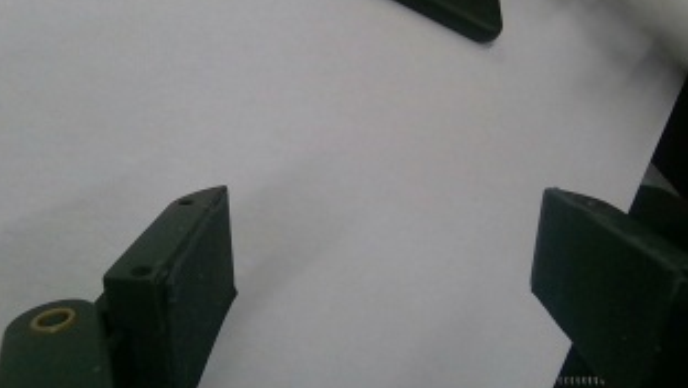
Of pixel <583, 69> and pixel <525, 221>, the one farther from the camera is pixel <583, 69>.
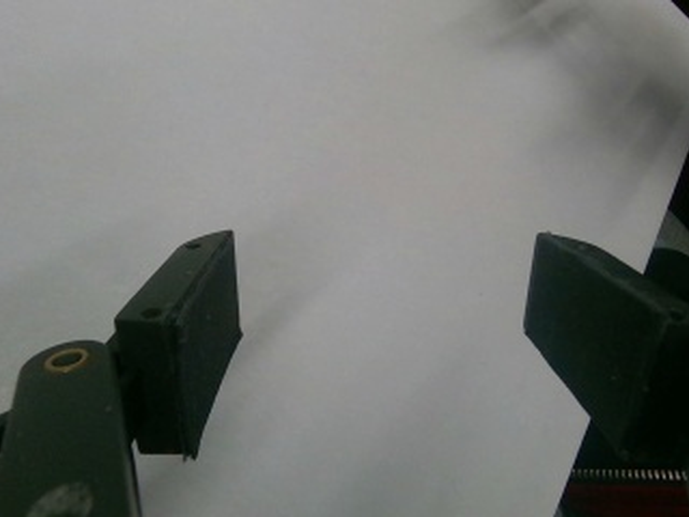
Of pixel <410, 238> and pixel <164, 248>, the one farther from the camera is pixel <410, 238>.
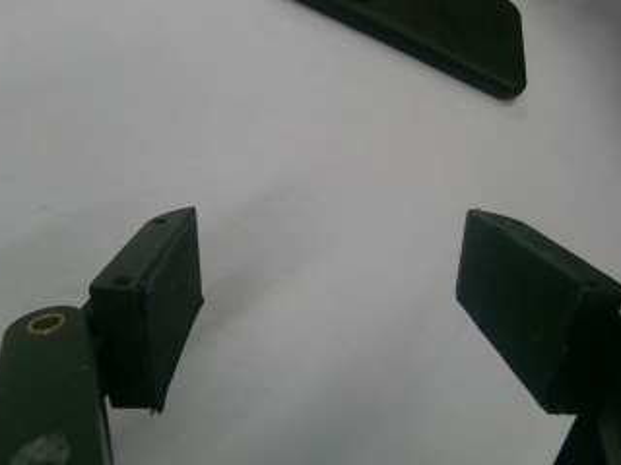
Of pixel <315, 235> and pixel <427, 186>, the one farther from the camera is pixel <427, 186>.
